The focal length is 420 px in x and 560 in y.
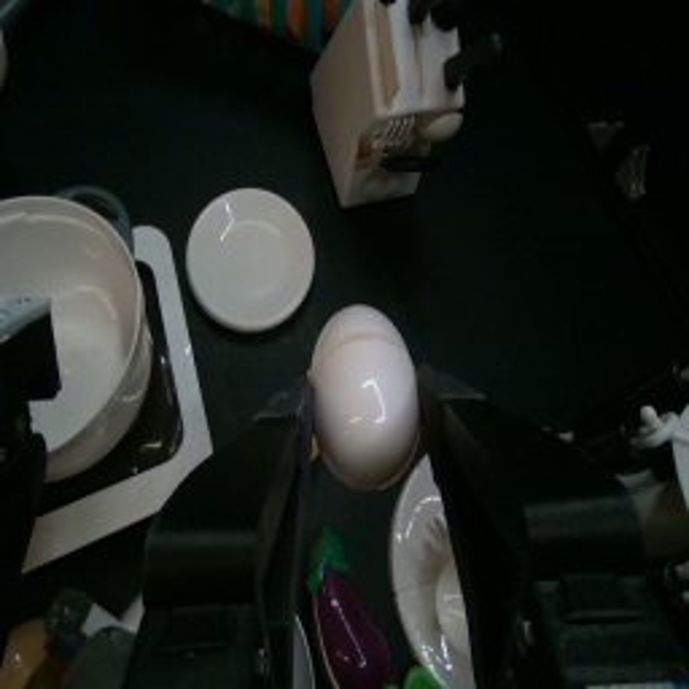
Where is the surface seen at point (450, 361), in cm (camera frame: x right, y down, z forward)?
(8.9, 1.3, 36.3)

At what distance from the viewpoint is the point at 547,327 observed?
398 mm

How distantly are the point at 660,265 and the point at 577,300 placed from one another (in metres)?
0.132

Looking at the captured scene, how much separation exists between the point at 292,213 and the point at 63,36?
0.263m

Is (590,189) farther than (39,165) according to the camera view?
Yes

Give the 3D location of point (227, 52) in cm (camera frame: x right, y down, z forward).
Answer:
(-12.5, -22.7, 43.8)

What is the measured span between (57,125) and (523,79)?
52.2 cm

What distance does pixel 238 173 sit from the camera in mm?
382

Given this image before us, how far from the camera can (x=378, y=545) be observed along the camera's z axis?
0.296m

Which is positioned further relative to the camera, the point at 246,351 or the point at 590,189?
the point at 590,189

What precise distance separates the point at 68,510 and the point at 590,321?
1.466ft

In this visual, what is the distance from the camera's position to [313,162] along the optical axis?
0.407 metres

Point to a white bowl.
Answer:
(445,553)

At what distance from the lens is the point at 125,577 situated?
255 millimetres

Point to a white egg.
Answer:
(364, 380)

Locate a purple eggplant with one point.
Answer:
(351,633)

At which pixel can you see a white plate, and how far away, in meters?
(248,257), 0.350 meters

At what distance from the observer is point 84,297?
288 mm

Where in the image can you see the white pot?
(65, 332)

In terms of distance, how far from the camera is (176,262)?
339mm

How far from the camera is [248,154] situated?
0.393 m

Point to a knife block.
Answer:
(391, 84)
